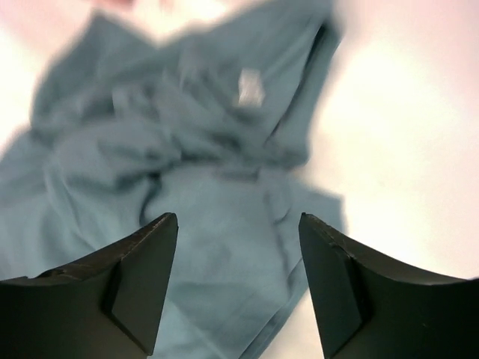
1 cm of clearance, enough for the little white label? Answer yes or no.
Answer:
no
